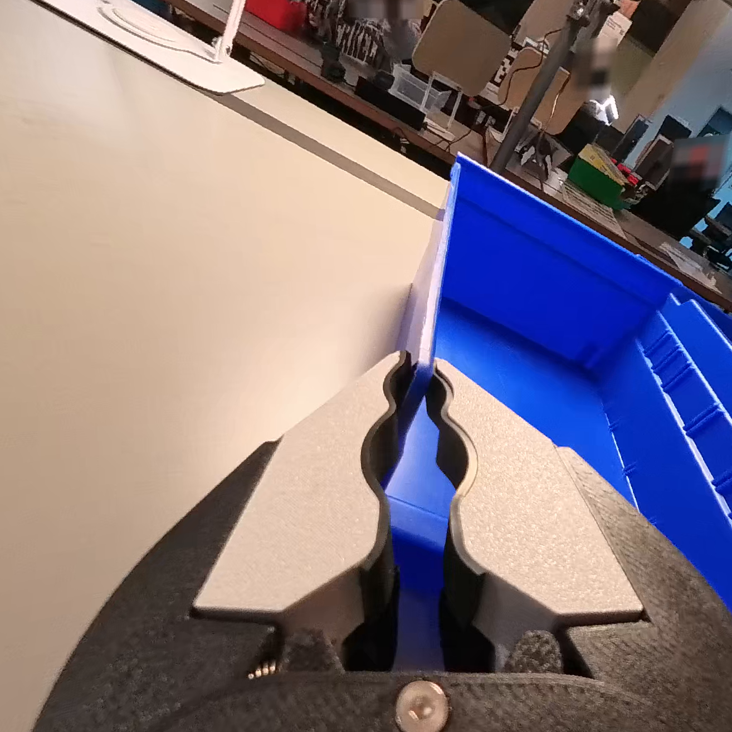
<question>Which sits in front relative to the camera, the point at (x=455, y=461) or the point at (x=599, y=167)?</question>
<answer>the point at (x=455, y=461)</answer>
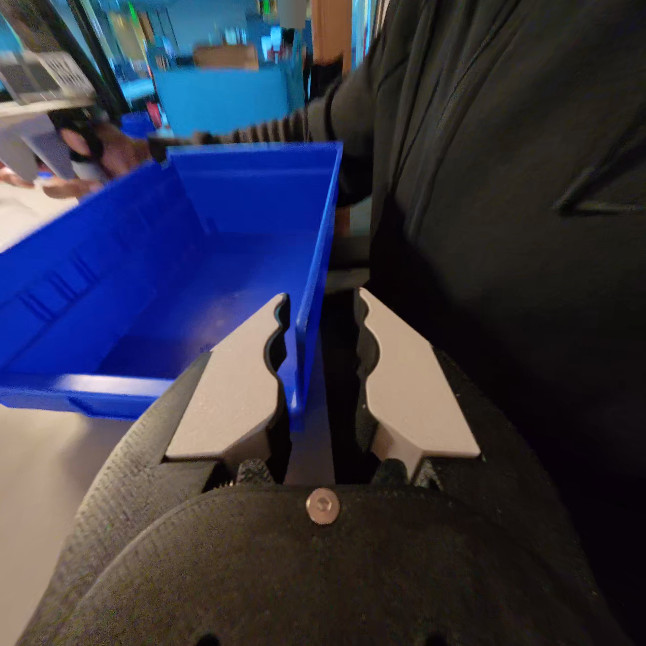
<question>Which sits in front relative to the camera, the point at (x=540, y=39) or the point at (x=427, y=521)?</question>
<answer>the point at (x=427, y=521)</answer>
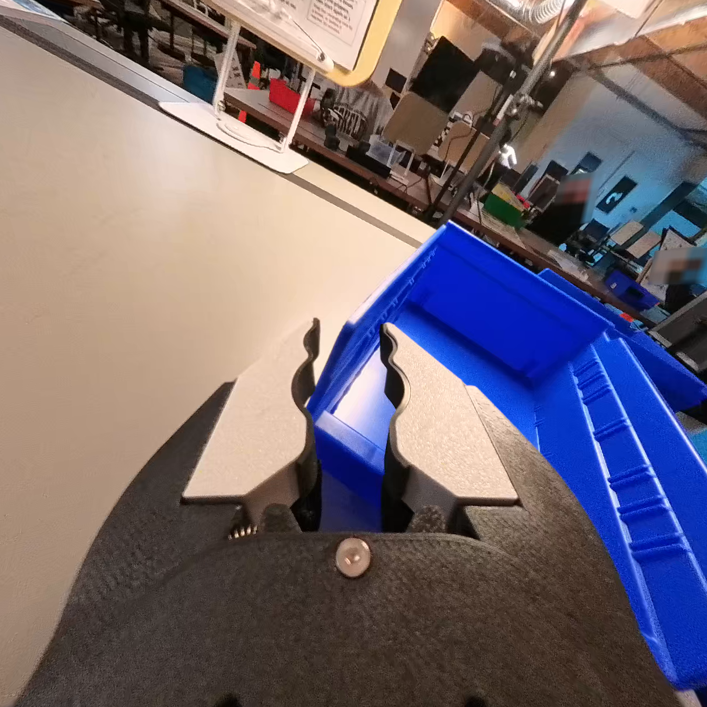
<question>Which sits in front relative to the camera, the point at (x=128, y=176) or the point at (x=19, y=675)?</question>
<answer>the point at (x=19, y=675)</answer>
